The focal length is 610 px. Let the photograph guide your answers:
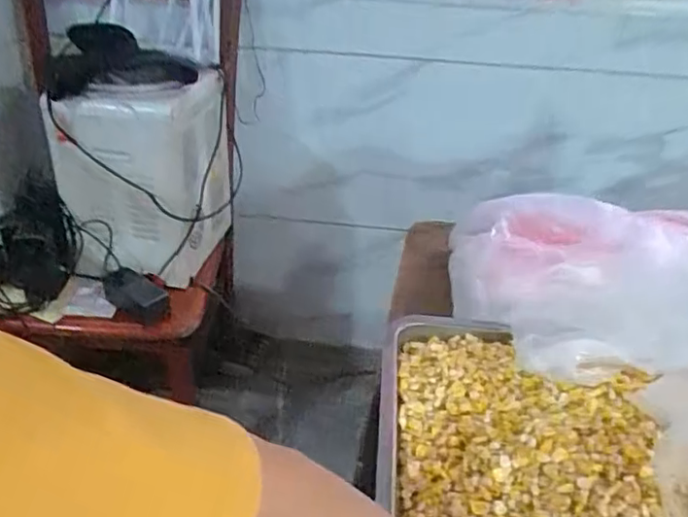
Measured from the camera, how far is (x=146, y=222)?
3.446ft

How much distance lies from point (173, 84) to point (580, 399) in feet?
2.424

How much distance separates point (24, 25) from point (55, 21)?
0.075 m

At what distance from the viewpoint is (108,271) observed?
1087 mm

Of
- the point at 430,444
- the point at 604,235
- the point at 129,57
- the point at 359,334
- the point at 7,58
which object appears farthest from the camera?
the point at 359,334

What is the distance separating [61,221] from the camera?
1.082 m

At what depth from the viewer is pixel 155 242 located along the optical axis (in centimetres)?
105.9

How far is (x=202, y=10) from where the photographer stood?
105.3cm

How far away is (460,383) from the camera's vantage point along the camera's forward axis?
0.567 metres

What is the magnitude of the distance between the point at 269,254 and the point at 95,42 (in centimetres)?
67.4

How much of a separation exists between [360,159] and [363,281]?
11.80 inches

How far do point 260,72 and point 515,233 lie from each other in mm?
721

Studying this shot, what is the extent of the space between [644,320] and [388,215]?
0.880m

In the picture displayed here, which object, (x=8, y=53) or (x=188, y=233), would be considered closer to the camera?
(x=188, y=233)

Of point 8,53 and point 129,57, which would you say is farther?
point 8,53

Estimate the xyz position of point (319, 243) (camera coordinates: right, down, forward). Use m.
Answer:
(-0.057, -0.035, 1.421)

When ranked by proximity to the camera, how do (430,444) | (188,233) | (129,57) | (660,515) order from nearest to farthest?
(660,515)
(430,444)
(129,57)
(188,233)

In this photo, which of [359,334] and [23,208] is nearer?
[23,208]

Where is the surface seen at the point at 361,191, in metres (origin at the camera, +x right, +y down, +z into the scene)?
(0.039, -0.151, 1.393)

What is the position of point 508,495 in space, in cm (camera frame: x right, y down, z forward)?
(12.5, 18.0, 46.7)

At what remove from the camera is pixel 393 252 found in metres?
1.404

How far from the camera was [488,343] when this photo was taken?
61.0 centimetres

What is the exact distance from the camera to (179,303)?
1.090 m
